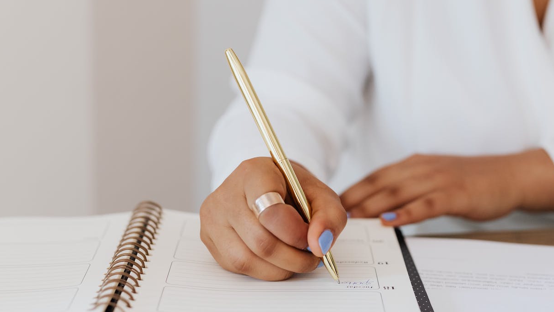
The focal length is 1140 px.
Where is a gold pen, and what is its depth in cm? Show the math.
Position in the image: (274, 147)
Edge pixels: (227, 49), (338, 280)
Span in pixels = √((338 − 227)² + (280 − 49)²) = 256 px
True span ≈ 14.3 cm
Distance from the camera = focal length × true span ÷ span in pixels = 1140 × 14.3 ÷ 256 = 63.7 cm
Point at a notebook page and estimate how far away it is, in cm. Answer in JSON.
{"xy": [272, 307], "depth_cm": 60.8}
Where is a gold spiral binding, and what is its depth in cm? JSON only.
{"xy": [129, 260], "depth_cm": 64.1}
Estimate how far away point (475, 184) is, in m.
0.887
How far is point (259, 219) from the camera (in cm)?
63.2
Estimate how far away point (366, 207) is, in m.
0.843
